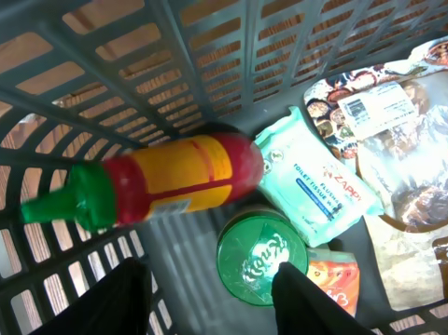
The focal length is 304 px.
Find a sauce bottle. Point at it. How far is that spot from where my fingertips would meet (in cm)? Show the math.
Where the fingertips would meet: pixel (205, 275), depth ≈ 9.5 cm
Sauce bottle: pixel (172, 177), depth ≈ 19.0 cm
Ahead = object depth - fingertip depth = 19.0 - 9.5 = 9.5 cm
Right of the fingertips ≈ -2.2 cm
Down from the fingertips ≈ -2.8 cm
Total distance = sqrt(ahead^2 + right^2 + down^2) = sqrt(9.5^2 + (-2.2)^2 + (-2.8)^2) = 10.1 cm
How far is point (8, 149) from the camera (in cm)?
15.0
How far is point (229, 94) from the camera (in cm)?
23.3
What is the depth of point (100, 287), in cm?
7.2
